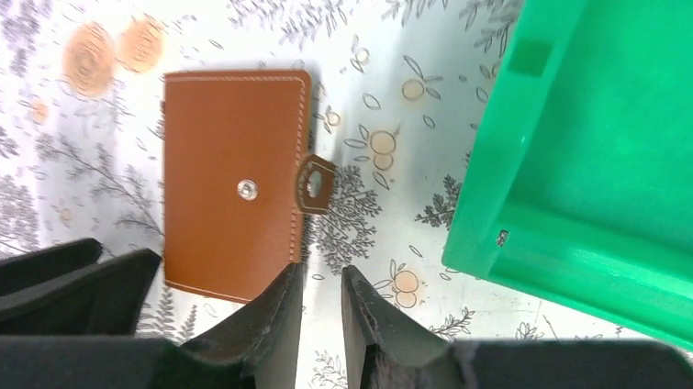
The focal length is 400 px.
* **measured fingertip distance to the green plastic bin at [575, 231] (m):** 0.084
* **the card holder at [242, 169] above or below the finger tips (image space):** above
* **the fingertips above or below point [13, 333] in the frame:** above
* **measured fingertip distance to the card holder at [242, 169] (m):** 0.068
